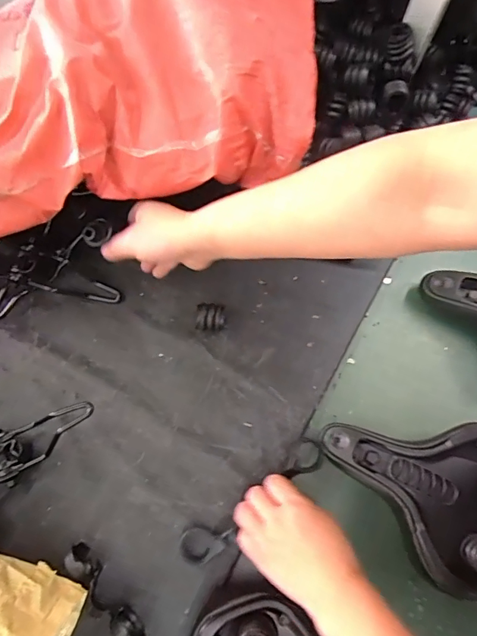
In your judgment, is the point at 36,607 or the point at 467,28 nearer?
the point at 36,607

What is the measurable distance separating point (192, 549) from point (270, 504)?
124 millimetres

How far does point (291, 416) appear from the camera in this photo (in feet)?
1.824

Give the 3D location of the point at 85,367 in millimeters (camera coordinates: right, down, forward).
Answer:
(-207, 67, 579)

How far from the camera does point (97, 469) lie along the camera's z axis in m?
0.538

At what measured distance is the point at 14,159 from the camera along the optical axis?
0.447 m

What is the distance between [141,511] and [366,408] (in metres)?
0.320

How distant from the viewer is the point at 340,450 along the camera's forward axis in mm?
521

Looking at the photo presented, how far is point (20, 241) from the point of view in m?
0.563

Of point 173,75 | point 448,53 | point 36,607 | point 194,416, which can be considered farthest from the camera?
point 448,53

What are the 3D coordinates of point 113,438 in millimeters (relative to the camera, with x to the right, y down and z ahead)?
(-160, 155, 548)

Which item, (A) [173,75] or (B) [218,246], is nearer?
(B) [218,246]

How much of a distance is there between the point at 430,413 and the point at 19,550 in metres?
0.545

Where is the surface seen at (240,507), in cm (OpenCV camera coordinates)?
(0.2, 21.1, 47.6)

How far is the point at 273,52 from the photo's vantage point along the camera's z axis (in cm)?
50.8

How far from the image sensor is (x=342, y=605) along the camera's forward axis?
0.362m

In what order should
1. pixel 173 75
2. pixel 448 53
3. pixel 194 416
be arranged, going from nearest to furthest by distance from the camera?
pixel 173 75 → pixel 194 416 → pixel 448 53

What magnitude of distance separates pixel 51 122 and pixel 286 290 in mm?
352

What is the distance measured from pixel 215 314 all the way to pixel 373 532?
34.5cm

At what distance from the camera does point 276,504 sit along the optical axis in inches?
17.78

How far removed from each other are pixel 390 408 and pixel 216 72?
46.7cm

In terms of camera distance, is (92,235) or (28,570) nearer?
(28,570)

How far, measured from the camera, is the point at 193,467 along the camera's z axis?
538 mm
